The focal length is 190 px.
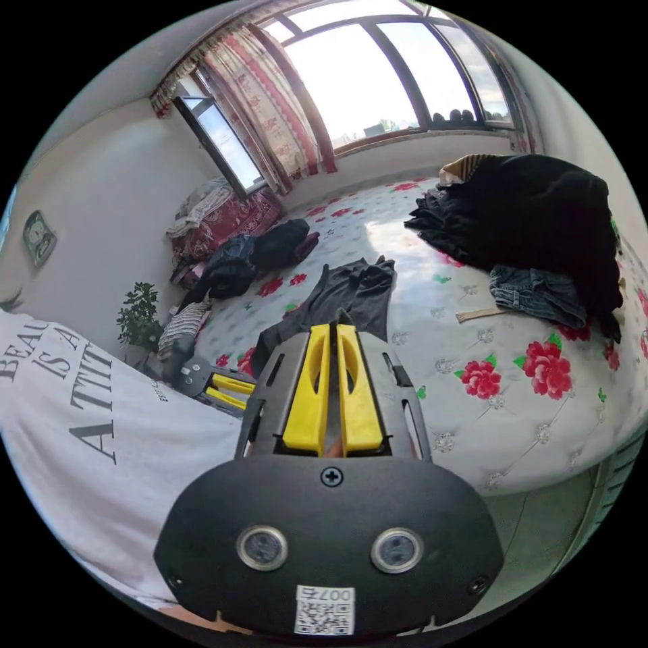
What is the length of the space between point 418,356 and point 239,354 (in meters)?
0.739

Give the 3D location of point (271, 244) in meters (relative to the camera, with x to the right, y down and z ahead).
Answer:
(-0.330, -0.530, 1.065)

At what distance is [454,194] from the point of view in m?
0.641

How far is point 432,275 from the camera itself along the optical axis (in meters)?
0.657

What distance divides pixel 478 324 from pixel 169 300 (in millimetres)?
2633

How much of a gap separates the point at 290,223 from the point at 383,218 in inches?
24.79

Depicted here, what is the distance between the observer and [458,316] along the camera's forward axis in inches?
19.94

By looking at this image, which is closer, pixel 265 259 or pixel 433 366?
pixel 433 366

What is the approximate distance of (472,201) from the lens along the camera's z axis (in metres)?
0.540

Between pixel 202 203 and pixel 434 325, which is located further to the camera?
pixel 202 203

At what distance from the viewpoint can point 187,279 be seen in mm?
1736

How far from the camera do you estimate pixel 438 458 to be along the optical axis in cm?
31.5

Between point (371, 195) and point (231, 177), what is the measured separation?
5.374 feet

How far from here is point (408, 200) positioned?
1.218 metres

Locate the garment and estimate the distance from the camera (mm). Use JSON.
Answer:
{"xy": [354, 291], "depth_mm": 765}

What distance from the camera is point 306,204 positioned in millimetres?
2253

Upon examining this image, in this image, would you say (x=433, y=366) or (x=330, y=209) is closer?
(x=433, y=366)

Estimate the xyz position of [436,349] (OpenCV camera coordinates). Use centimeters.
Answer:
(31.3, 4.9, 48.1)

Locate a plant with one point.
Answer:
[139, 317]
